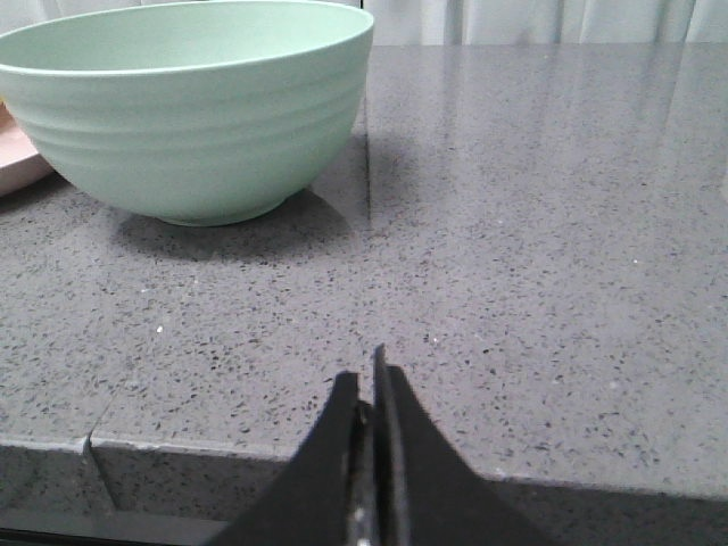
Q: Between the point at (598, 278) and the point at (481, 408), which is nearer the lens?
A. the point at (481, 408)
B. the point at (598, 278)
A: A
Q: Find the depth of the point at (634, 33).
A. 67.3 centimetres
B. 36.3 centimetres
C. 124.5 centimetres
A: A
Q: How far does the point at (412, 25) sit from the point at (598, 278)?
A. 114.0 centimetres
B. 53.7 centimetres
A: B
